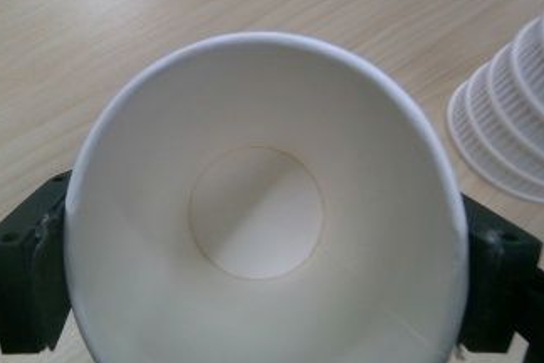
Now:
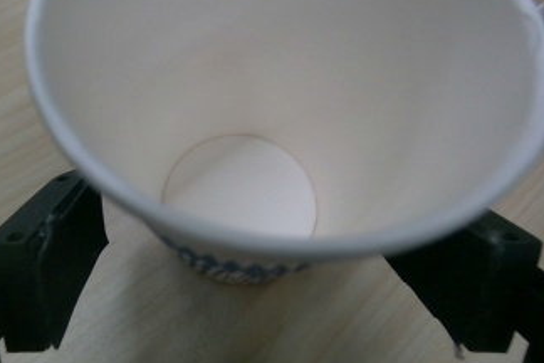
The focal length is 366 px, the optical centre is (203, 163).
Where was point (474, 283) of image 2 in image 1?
on the gripper
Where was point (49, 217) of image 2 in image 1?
on the gripper
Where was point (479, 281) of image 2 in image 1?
on the gripper
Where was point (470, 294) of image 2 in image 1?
on the gripper
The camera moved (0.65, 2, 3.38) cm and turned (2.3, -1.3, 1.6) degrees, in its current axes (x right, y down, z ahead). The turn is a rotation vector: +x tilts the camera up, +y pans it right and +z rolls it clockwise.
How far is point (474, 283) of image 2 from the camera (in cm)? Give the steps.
Same point in image 1: it moves with the camera, so can't triangulate
Depth by eye ≈ 6.4 cm
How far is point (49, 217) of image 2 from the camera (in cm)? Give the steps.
Same point in image 1: it moves with the camera, so can't triangulate
Depth by eye ≈ 7.0 cm
